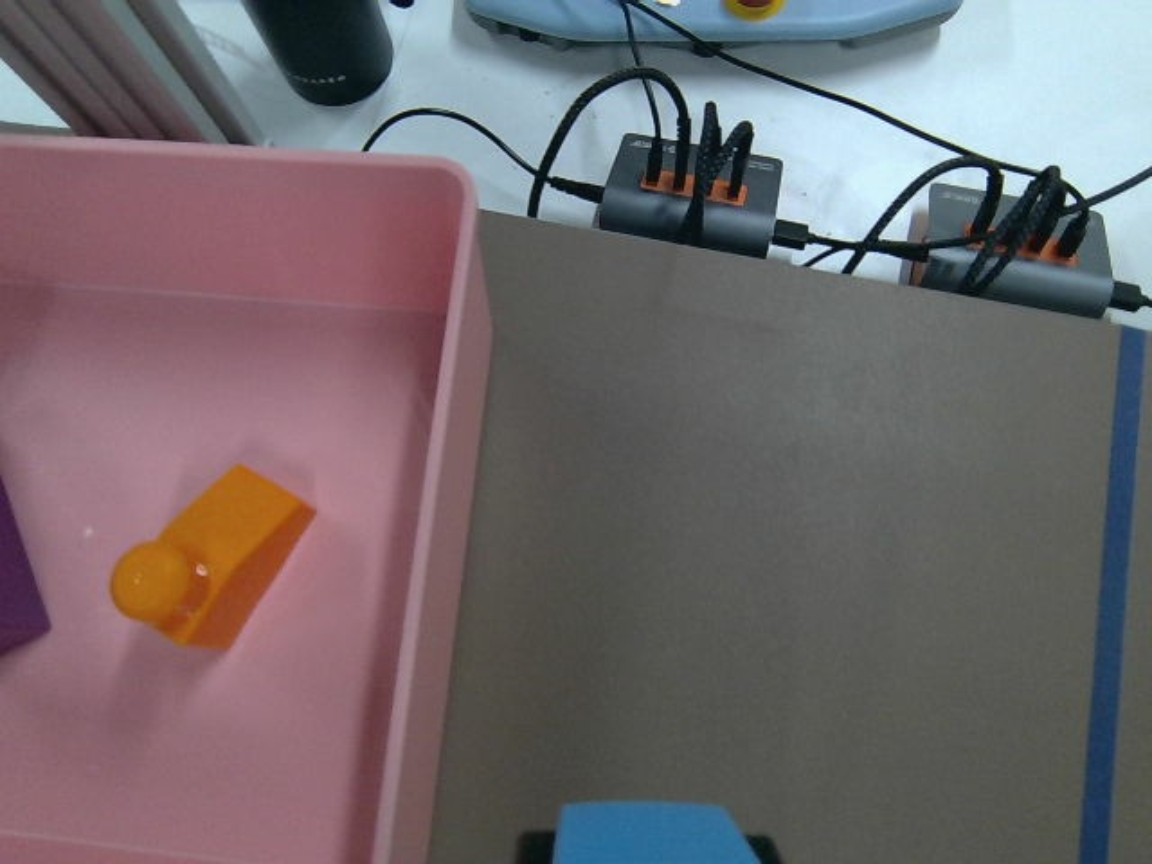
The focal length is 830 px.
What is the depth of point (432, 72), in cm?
52.2
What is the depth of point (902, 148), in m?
0.492
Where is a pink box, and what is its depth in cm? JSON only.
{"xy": [218, 306], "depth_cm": 36.4}
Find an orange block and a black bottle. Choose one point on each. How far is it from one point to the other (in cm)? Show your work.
Orange block: at (193, 584), depth ≈ 28.8 cm
Black bottle: at (330, 45), depth ≈ 47.3 cm
Offset in the image plane ≈ 27.2 cm
Depth offset = 47.3 - 28.8 = 18.5 cm
Total distance = √(offset in the image plane² + depth offset²) = √(27.2² + 18.5²) = 32.9 cm
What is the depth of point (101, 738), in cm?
31.5
